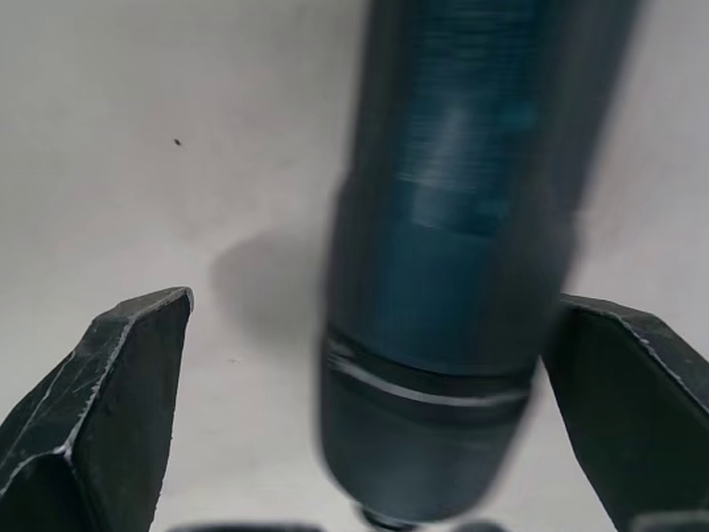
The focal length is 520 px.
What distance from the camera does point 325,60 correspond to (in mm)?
89

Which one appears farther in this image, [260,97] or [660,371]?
[260,97]

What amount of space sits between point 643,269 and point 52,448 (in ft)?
0.321

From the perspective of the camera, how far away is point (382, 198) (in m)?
0.071

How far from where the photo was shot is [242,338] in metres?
0.114

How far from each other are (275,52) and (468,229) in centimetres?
4.9

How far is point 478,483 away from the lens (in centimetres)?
8.7

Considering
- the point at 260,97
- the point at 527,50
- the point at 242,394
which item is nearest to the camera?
the point at 527,50

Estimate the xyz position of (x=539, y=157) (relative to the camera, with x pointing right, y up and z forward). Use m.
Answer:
(0.023, 0.013, 0.065)

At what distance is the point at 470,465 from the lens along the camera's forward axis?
83mm

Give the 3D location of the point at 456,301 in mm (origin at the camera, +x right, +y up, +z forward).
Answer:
(14, -5, 71)

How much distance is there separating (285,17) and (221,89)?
1.7 centimetres

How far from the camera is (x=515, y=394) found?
3.12 inches

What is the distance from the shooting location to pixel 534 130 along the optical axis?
0.064 meters

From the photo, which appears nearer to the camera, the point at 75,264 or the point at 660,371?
the point at 660,371

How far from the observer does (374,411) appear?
0.081m

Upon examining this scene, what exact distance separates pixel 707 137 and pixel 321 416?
80 millimetres

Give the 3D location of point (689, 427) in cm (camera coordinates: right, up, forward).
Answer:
(4.1, -1.9, 6.5)

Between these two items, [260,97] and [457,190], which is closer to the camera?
[457,190]

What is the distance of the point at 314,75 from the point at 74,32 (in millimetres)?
45

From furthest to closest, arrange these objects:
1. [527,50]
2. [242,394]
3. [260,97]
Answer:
[242,394] > [260,97] > [527,50]

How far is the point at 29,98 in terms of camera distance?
9.7 centimetres
